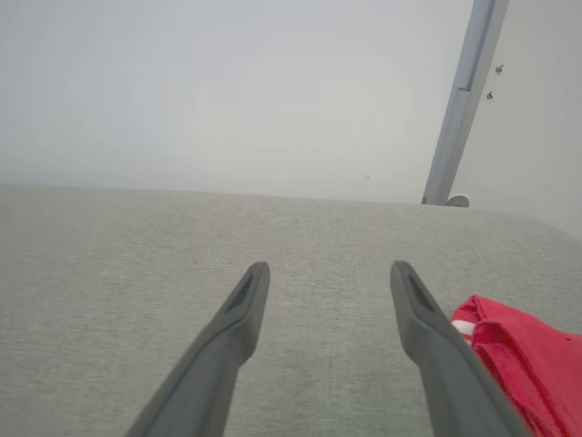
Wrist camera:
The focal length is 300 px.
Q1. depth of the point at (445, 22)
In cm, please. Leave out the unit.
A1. 38.9

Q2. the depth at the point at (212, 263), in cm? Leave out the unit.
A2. 26.8

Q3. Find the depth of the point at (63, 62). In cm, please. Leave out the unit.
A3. 46.4

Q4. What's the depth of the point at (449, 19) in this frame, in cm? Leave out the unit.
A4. 38.7

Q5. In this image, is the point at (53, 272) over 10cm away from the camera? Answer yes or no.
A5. yes

